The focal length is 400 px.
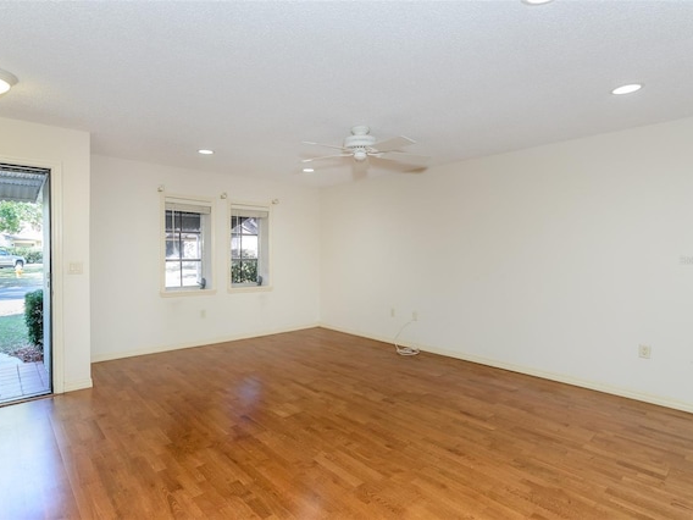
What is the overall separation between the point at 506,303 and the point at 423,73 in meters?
2.97

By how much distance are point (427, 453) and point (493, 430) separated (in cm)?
67

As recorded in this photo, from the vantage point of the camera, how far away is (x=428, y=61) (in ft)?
7.86

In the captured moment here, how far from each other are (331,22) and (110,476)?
279 cm

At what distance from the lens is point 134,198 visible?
4876mm

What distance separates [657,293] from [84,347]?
5.29 metres

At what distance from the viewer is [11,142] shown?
332 centimetres

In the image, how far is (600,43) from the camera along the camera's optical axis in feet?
7.30

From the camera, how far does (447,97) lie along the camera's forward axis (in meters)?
2.94

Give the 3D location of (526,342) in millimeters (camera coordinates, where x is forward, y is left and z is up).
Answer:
(4435, -1975, -906)

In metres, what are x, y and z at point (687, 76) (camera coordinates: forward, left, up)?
(2.65, -2.21, 1.19)

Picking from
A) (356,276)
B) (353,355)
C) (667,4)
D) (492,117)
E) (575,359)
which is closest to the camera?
(667,4)

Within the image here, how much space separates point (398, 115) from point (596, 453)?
282 cm

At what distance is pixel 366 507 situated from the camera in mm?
2056

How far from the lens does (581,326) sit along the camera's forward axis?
4.04m

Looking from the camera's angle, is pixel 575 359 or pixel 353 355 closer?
pixel 575 359

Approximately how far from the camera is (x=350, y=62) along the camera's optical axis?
94.2 inches

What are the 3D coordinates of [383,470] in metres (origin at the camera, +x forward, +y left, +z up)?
(2.40, -0.22, -1.27)

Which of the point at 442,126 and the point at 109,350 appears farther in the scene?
the point at 109,350

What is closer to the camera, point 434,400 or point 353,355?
point 434,400

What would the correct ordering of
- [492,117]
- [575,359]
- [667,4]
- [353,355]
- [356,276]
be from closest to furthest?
[667,4]
[492,117]
[575,359]
[353,355]
[356,276]

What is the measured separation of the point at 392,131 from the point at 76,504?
3.50 metres

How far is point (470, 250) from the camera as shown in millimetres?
4923
